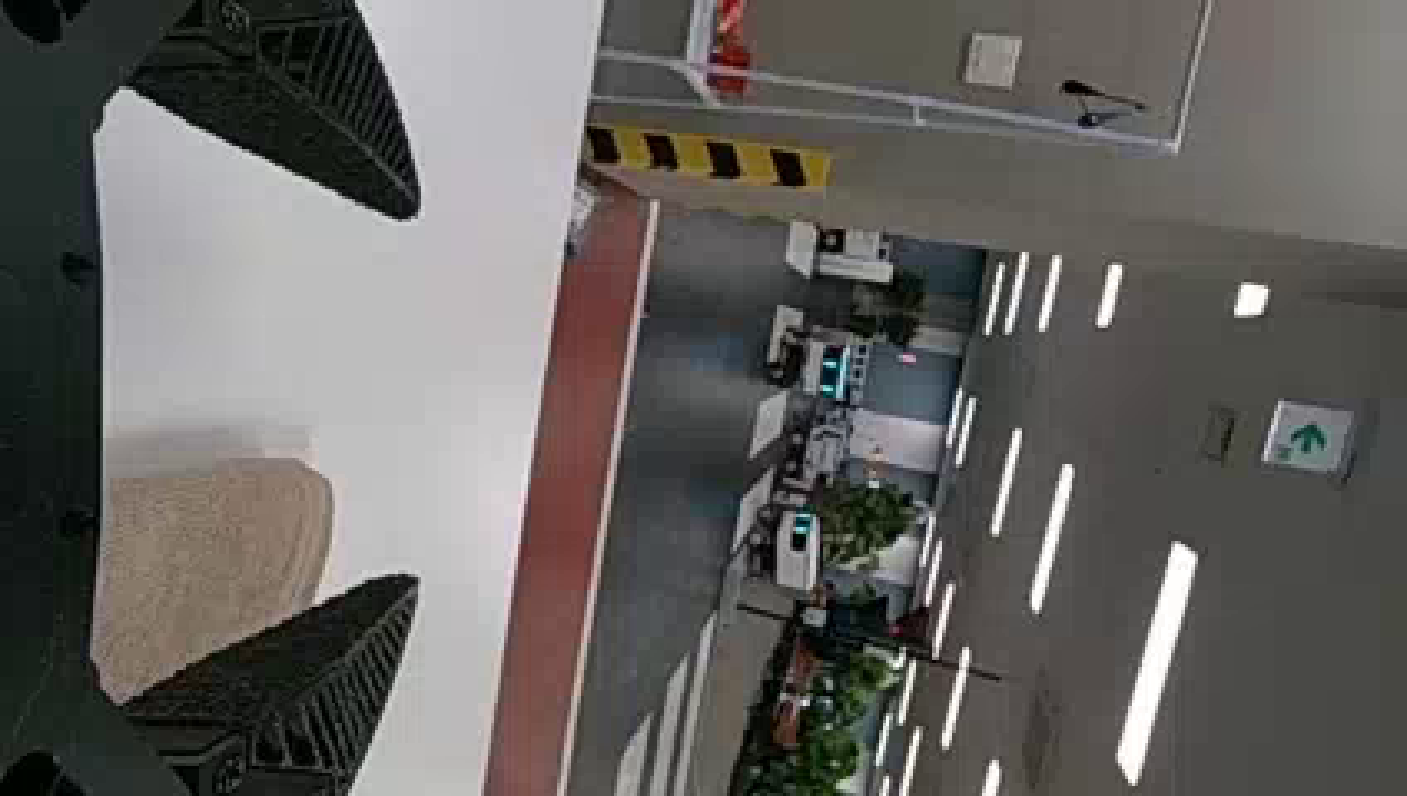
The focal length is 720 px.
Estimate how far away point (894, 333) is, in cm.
1190.6
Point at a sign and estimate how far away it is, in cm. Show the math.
Pixel: (1312, 429)
Opposite edges: (1303, 470), (1313, 405)
Span in the image = sqrt((1313 - 1303)^2 + (470 - 405)^2) = 66 px
Real span ≈ 23.3 cm
Distance = focal length * real span / span in the image = 720 * 23.3 / 66 = 254.2 cm
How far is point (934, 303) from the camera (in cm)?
1164.8
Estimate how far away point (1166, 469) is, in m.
4.054
